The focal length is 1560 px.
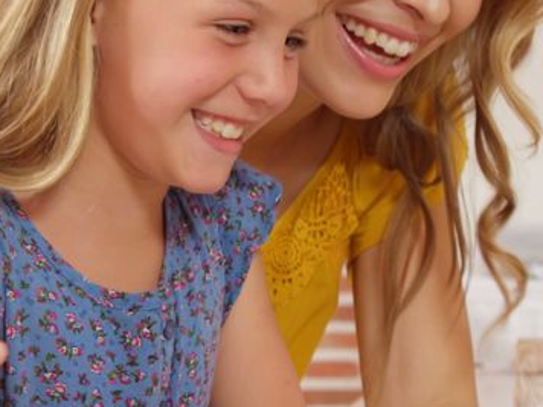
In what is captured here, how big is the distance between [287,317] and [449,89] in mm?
254

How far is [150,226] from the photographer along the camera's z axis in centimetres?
102

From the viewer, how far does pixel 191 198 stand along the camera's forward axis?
1.06m

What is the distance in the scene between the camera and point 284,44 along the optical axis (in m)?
0.94

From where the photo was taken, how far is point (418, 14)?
1181 mm

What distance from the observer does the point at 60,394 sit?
0.93m

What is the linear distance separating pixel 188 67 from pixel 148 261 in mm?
167

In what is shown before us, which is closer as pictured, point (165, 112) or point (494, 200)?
point (165, 112)

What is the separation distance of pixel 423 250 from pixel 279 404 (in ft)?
1.05

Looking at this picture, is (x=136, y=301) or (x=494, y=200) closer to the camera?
(x=136, y=301)

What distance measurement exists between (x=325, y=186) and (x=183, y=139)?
46 centimetres

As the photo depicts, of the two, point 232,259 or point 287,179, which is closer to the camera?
point 232,259

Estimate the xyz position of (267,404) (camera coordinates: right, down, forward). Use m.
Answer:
(0.00, 0.14, 1.05)

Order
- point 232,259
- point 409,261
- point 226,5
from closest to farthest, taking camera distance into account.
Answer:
point 226,5, point 232,259, point 409,261

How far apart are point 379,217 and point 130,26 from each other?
1.61 ft

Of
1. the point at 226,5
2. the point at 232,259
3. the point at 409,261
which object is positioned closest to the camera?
the point at 226,5

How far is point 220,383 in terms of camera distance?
3.48ft

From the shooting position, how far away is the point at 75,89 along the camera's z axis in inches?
35.9

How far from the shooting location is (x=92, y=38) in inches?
36.1

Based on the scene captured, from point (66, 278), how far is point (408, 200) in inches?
19.1

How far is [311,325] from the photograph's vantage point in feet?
4.89

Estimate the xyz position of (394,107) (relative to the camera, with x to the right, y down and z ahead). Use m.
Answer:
(0.11, -0.08, 1.36)

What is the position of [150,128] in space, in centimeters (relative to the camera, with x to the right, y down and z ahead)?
(-7, -4, 92)
